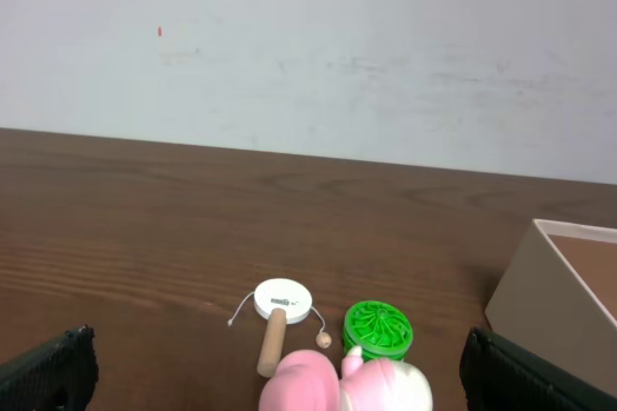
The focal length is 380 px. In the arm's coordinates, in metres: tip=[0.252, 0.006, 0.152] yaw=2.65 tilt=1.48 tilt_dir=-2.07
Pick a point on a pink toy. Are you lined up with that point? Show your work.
Pink toy: pixel (379, 395)
Spot straight below the gripper: below the image
Error right in the image ≈ 0.074 m
Error up in the image ≈ 0.071 m
Image right, in the arm's axes = (cos(yaw), sin(yaw)) = (cos(2.65), sin(2.65)) = (-0.882, 0.472)
Image up, in the arm's axes = (-sin(yaw), cos(yaw)) = (-0.472, -0.882)
Move = error right * image right + error up * image up = 0.074 * (-0.882, 0.472) + 0.071 * (-0.472, -0.882) = (-0.099, -0.028) m
Goal = tip + move = (0.252, 0.006) + (-0.099, -0.028) = (0.153, -0.022) m
Distance to move = sqrt((-0.099)^2 + (-0.028)^2) = 0.103 m
Lined up (within 0.02 m)? 0.103 >= 0.02, so no
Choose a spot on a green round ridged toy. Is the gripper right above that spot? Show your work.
Green round ridged toy: pixel (377, 325)
Spot straight below the gripper: below the image
Error right in the image ≈ 0.092 m
Error up in the image ≈ 0.140 m
Image right, in the arm's axes = (cos(yaw), sin(yaw)) = (cos(2.65), sin(2.65)) = (-0.882, 0.472)
Image up, in the arm's axes = (-sin(yaw), cos(yaw)) = (-0.472, -0.882)
Move = error right * image right + error up * image up = 0.092 * (-0.882, 0.472) + 0.140 * (-0.472, -0.882) = (-0.147, -0.080) m
Goal = tip + move = (0.252, 0.006) + (-0.147, -0.080) = (0.105, -0.074) m
Distance to move = sqrt((-0.147)^2 + (-0.080)^2) = 0.167 m
Lined up (within 0.02 m)? 0.167 >= 0.02, so no
